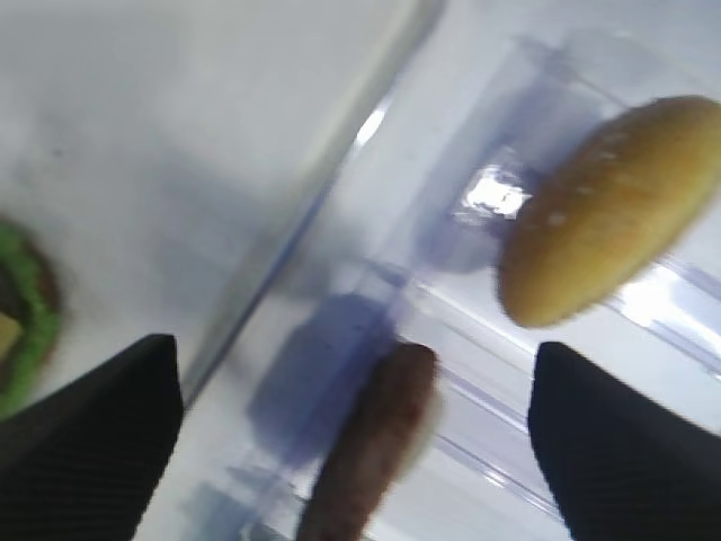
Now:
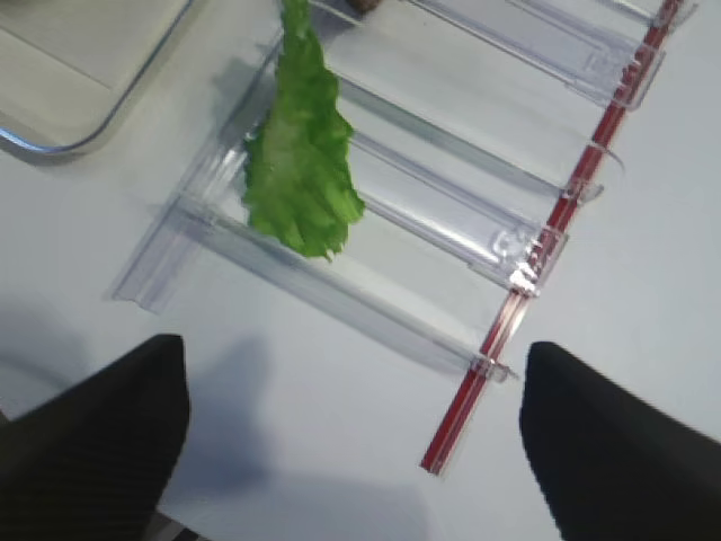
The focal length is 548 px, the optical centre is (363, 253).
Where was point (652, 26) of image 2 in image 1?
out of view
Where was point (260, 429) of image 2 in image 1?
out of view
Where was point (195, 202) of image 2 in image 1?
out of view
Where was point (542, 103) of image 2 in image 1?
out of view
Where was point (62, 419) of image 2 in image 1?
on the gripper
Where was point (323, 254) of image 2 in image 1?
out of view
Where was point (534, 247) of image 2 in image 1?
out of view
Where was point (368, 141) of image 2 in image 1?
out of view
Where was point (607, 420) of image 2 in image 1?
on the gripper
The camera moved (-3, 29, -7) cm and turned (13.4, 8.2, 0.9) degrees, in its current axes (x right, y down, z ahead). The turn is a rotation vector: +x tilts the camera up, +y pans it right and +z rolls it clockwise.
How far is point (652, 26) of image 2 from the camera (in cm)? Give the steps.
In image 1: out of view, so can't triangulate
Estimated depth ~ 31.4 cm
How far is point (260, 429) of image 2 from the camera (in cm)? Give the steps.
In image 1: out of view, so can't triangulate
Estimated depth ~ 27.1 cm
